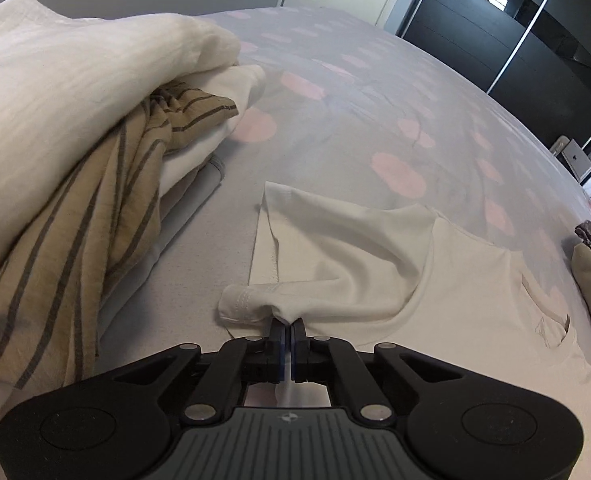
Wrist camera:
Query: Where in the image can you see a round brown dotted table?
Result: I can't answer that: there isn't a round brown dotted table in the photo.
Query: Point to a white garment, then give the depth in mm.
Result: (x=368, y=258), 204 mm
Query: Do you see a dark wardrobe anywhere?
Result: Yes
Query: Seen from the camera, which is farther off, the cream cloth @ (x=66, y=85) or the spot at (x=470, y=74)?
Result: The spot at (x=470, y=74)
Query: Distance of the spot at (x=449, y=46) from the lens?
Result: 1681 mm
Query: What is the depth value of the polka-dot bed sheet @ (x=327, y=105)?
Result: 368 mm
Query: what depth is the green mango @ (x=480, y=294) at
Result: This photo doesn't show any green mango.
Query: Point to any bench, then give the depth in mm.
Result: I can't spot any bench.
